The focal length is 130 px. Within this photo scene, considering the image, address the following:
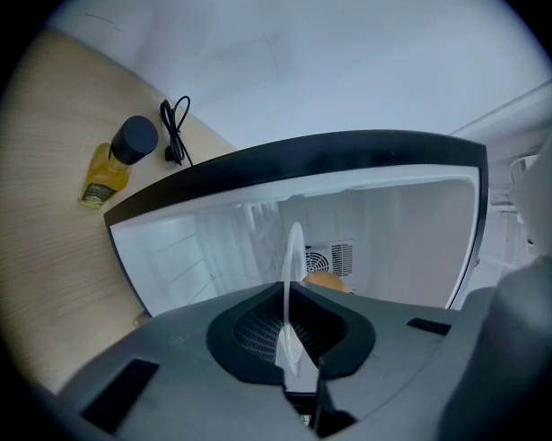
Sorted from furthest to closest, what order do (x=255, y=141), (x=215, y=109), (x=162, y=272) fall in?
(x=255, y=141), (x=215, y=109), (x=162, y=272)

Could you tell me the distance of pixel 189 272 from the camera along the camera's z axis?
24.8 centimetres

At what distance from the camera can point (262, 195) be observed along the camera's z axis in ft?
0.244

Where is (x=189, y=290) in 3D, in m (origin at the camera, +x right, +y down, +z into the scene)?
(-0.177, 0.144, 0.236)

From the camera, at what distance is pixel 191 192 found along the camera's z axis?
0.260 ft

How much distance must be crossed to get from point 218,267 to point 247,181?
0.315m

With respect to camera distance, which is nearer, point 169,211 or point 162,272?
point 169,211

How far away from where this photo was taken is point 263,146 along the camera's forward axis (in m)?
0.066

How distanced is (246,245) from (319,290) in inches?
9.43

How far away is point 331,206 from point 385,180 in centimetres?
20.2

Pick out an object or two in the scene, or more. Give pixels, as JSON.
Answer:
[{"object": "small yellow bottle", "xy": [117, 160]}, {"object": "black cable", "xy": [176, 131]}, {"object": "plate", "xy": [292, 274]}, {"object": "fruit", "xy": [327, 281]}]

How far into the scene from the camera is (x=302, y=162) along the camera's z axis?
0.063 metres

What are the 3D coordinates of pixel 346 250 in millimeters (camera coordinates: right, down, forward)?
(151, 66, 269)

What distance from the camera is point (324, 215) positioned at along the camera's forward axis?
0.260 meters

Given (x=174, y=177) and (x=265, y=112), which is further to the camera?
(x=265, y=112)

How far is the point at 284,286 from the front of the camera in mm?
100

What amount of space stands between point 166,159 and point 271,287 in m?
0.355

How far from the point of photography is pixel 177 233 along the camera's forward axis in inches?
9.23
